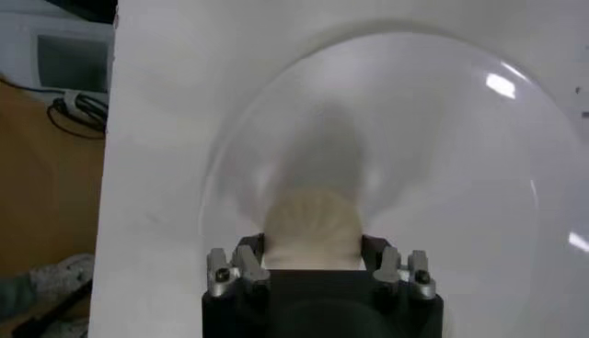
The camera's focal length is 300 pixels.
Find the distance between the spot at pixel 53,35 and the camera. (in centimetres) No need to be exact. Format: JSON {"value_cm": 70}
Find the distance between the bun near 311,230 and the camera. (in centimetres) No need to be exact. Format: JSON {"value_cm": 23}
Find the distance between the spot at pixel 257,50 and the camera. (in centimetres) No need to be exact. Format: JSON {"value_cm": 25}
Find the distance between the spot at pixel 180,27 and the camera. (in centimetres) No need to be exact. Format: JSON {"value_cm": 25}
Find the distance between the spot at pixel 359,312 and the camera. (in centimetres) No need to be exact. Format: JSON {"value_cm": 13}
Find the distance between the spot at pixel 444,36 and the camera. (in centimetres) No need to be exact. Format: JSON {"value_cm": 25}
